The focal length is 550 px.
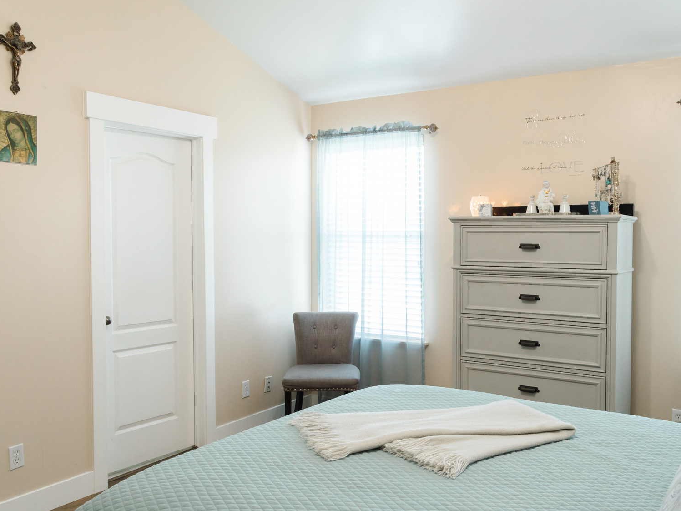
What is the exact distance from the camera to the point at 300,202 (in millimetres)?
4272

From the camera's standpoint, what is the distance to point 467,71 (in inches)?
141

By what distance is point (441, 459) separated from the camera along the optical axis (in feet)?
4.81

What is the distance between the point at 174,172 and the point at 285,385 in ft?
4.93

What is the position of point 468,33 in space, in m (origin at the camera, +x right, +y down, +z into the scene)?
(0.75, -1.29, 3.16)

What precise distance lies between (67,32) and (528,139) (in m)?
2.70

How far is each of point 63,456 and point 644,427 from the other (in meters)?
2.62

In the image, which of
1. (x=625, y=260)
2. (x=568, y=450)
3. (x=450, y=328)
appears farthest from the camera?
(x=450, y=328)

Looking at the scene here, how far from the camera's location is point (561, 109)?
11.2ft

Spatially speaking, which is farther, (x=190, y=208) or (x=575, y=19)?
(x=190, y=208)

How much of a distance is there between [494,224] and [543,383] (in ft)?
3.11

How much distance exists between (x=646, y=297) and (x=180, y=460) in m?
2.81

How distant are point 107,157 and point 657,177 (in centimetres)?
311

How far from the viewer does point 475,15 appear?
117 inches

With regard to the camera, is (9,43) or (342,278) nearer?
(9,43)

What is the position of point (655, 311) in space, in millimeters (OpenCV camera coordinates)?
(1861, 333, 3159)

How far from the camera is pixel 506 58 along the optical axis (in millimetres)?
3345

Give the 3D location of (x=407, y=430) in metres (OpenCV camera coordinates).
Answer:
(0.20, 0.52, 1.65)

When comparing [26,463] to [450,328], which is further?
[450,328]

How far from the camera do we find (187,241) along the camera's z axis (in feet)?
11.3

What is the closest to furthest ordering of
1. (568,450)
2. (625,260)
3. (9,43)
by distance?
(568,450), (9,43), (625,260)

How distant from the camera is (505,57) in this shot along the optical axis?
334 centimetres

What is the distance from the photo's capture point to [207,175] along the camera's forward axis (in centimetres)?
345
